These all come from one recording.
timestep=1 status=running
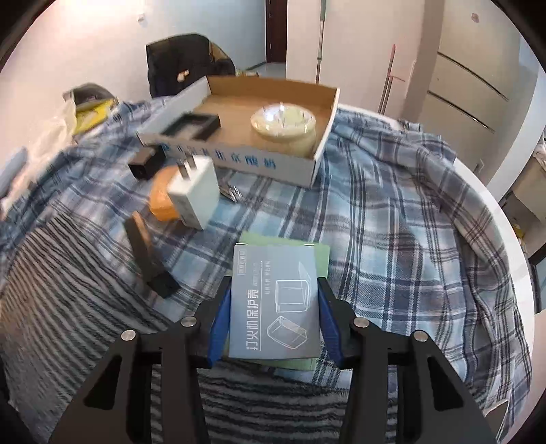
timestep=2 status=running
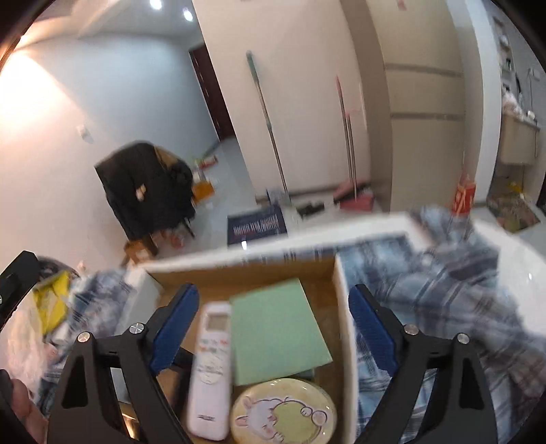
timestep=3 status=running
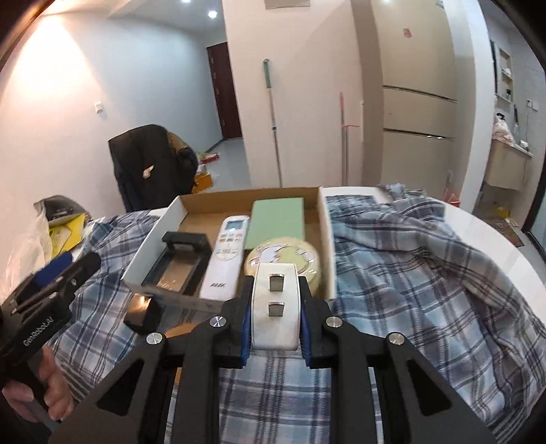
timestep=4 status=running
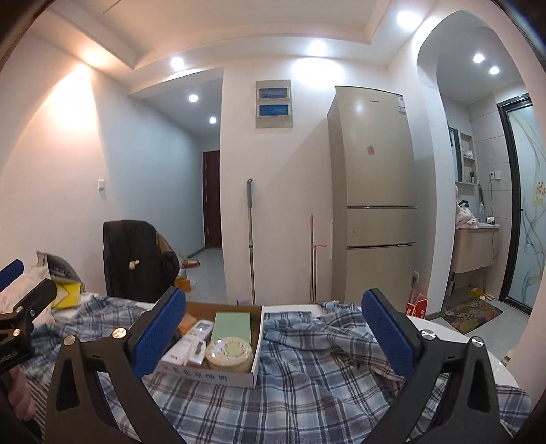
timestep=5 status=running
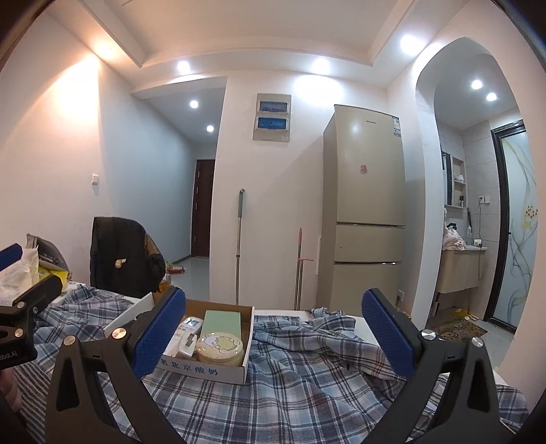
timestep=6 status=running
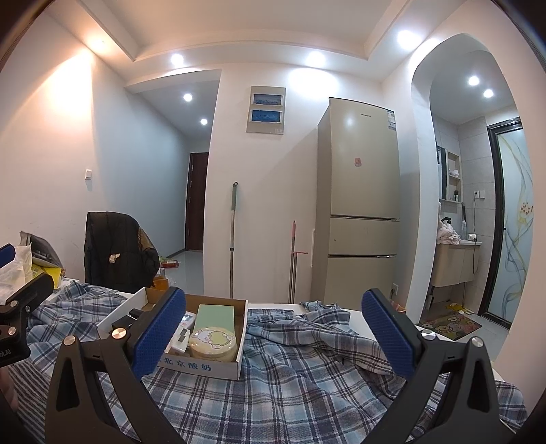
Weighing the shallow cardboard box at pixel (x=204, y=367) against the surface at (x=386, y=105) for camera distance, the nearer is the shallow cardboard box at pixel (x=204, y=367).
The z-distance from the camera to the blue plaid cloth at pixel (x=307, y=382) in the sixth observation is 21.8 centimetres.
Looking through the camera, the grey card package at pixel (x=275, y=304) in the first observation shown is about 10.3 centimetres away.
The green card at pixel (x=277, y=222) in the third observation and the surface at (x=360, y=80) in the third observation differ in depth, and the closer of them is the green card at pixel (x=277, y=222) in the third observation.
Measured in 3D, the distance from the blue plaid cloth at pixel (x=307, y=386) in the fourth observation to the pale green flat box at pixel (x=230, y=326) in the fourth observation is 18.0 centimetres.
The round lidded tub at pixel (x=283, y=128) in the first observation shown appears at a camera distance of 18.6 centimetres.
